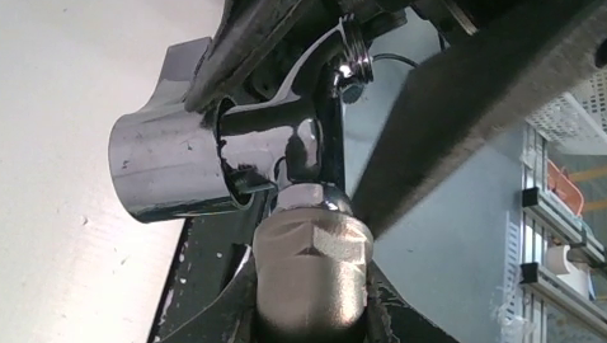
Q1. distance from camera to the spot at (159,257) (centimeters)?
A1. Maybe 40.2 centimeters.

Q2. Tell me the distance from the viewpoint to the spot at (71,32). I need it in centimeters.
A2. About 40.2 centimeters.

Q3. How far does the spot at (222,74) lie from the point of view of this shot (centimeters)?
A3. Approximately 12.4 centimeters.

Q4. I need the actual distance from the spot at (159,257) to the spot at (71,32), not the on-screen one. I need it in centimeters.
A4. roughly 17.4 centimeters

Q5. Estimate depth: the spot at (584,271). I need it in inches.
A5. Close to 35.0 inches.

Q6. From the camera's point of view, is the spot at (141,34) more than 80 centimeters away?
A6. Nope

